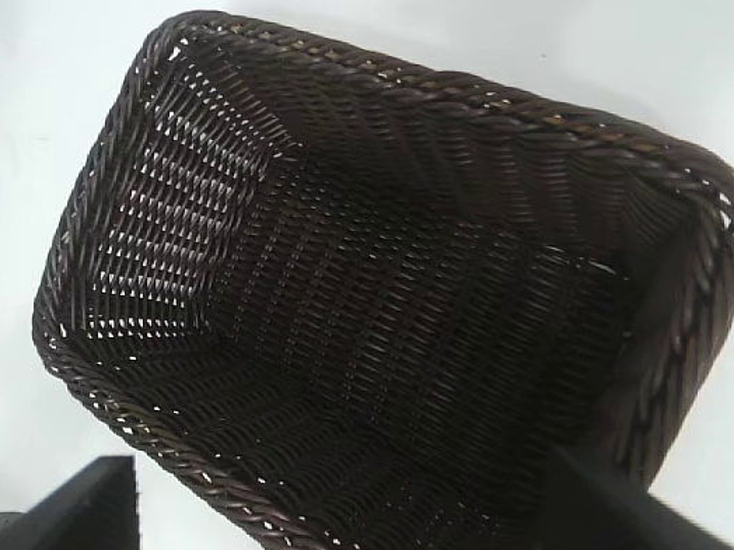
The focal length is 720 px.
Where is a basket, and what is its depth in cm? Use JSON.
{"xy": [352, 280], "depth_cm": 38.1}
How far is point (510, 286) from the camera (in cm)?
34.4
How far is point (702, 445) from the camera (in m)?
0.302
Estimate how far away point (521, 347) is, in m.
0.335
